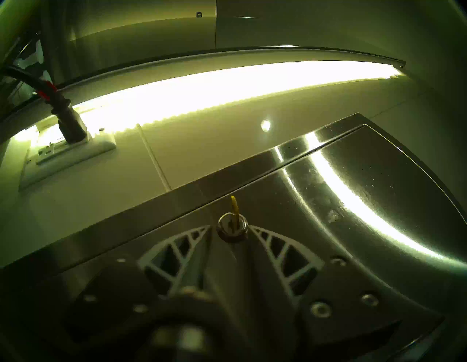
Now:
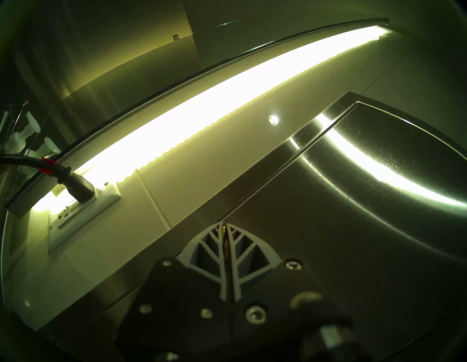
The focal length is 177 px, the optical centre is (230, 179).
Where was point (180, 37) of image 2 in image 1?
[203, 15]
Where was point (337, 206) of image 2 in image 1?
[335, 204]
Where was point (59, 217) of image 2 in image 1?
[40, 152]
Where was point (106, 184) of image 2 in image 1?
[101, 130]
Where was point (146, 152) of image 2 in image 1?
[151, 110]
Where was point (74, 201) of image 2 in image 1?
[61, 140]
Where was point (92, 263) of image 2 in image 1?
[69, 209]
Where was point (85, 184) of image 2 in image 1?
[79, 123]
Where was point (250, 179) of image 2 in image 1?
[259, 162]
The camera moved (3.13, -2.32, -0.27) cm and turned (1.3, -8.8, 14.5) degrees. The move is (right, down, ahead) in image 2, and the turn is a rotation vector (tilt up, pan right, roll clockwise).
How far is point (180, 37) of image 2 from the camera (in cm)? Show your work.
Same point in image 1: (203, 15)
Lens distortion: too large to triangulate
Depth ~ 80.3 cm
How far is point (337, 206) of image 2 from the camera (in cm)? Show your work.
Same point in image 1: (335, 204)
Lens distortion: too large to triangulate
Depth ~ 13.6 cm
